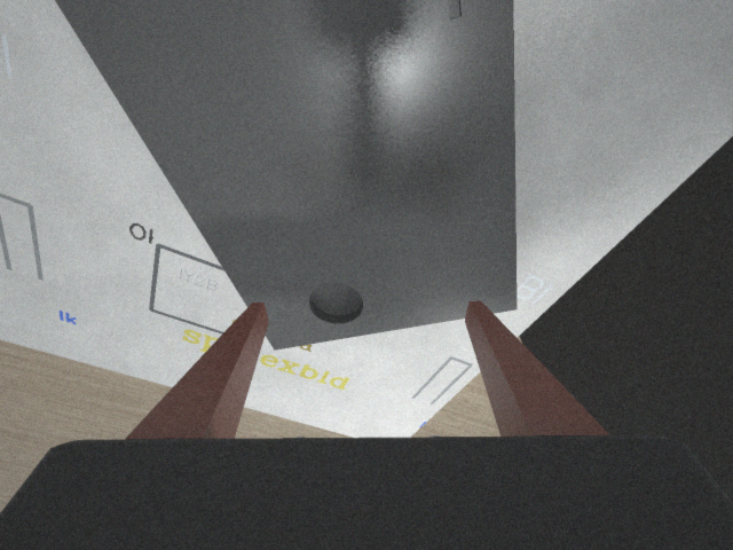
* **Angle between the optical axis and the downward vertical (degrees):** 36 deg
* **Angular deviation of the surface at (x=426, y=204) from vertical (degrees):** 90 deg
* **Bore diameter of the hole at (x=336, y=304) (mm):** 36mm
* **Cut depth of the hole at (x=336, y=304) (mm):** 9mm
